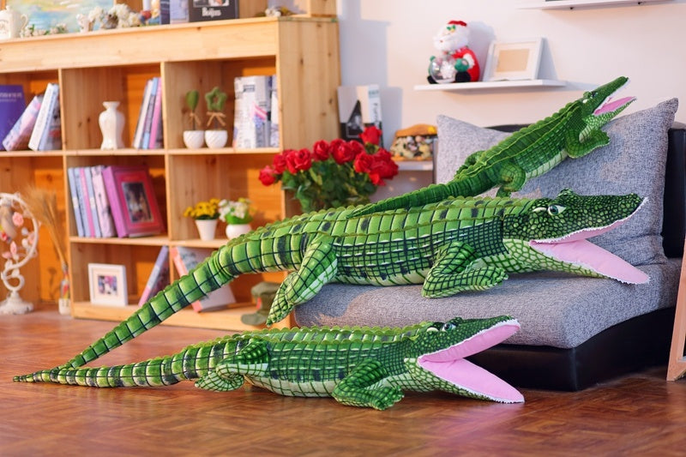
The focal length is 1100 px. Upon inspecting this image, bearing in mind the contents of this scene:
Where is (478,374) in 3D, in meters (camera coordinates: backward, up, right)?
(-3.17, -0.42, 0.39)

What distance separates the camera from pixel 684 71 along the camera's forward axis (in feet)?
13.5

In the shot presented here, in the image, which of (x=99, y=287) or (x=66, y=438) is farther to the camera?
(x=99, y=287)

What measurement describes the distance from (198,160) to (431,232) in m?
1.95

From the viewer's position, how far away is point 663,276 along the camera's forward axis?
12.0 ft

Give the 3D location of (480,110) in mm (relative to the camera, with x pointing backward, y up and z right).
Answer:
(-4602, 494, 574)

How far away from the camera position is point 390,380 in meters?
3.18

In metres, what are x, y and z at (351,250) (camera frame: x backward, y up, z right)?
(-3.65, -0.07, 0.03)

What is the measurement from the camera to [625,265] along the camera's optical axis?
347 centimetres

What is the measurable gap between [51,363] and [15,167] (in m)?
2.09

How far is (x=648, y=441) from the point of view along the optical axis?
2.72m

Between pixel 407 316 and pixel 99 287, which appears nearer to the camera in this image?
pixel 407 316

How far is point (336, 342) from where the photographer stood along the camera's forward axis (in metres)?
3.24

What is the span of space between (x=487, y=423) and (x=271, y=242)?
1186mm

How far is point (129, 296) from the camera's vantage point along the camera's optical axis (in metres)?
5.68

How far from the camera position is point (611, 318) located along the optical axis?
3402mm

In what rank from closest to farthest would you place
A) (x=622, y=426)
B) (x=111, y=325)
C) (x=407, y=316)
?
(x=622, y=426) → (x=407, y=316) → (x=111, y=325)

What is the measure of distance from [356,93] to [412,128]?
0.99 ft

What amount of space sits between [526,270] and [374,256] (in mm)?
494

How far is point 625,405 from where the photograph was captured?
123 inches

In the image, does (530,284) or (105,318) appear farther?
(105,318)

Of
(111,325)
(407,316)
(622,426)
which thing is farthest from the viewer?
(111,325)

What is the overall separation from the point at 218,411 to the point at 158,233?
2.38m
